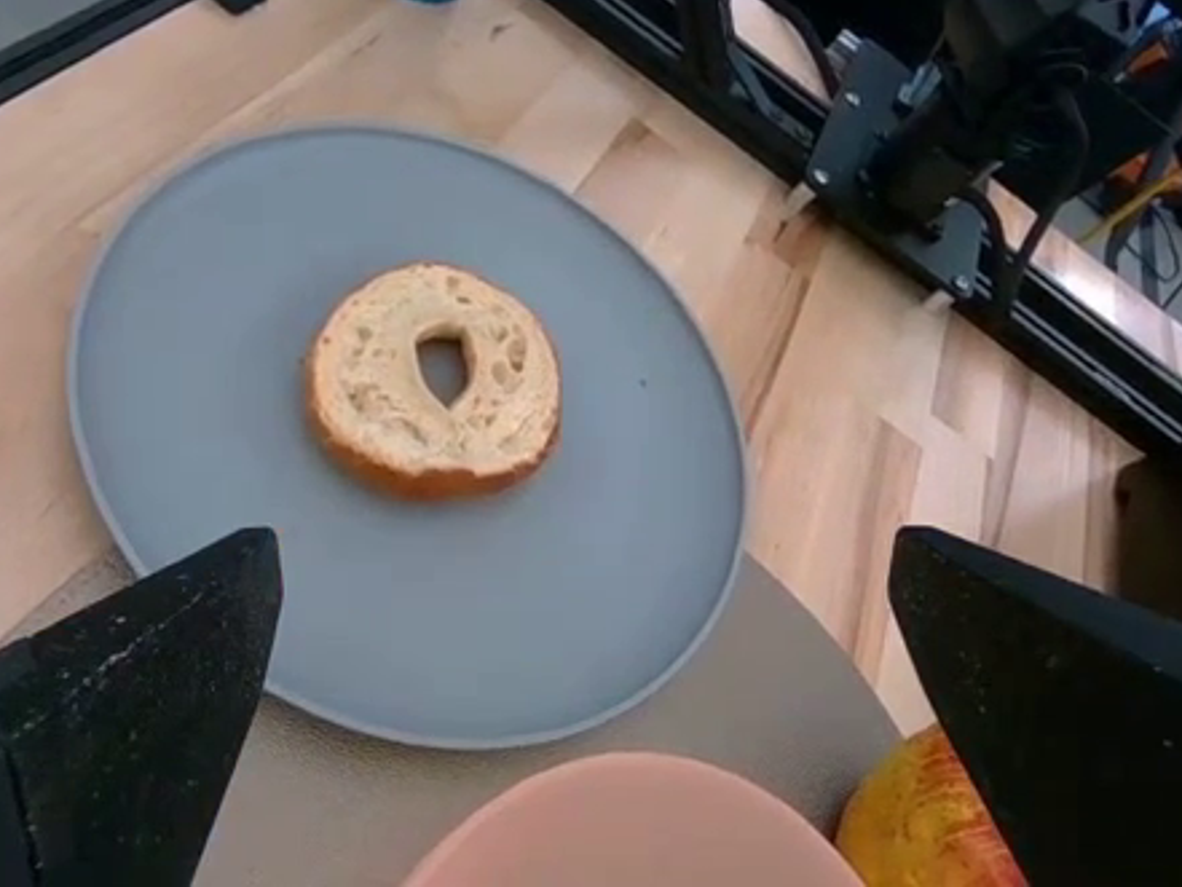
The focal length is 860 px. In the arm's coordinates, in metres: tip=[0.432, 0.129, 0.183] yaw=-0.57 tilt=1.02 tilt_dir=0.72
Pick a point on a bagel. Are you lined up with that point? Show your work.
Bagel: at (435, 371)
Spot straight below the gripper: (288, 805)
Gap right in the image: about 0.032 m
Gap up in the image: about 0.162 m
Image right, in the arm's axes = (cos(yaw), sin(yaw)) = (cos(-0.57), sin(-0.57)) = (0.842, -0.540)
Image up, in the arm's axes = (-sin(yaw), cos(yaw)) = (0.540, 0.842)
Move = gap right * image right + gap up * image up = 0.032 * (0.842, -0.540) + 0.162 * (0.540, 0.842) = (0.114, 0.119) m
Target = tip + move = (0.432, 0.129) + (0.114, 0.119) = (0.546, 0.248) m
Distance to move = sqrt(0.114^2 + 0.119^2) = 0.165 m
Lined up (within 0.02 m)? 0.165 >= 0.02, so no
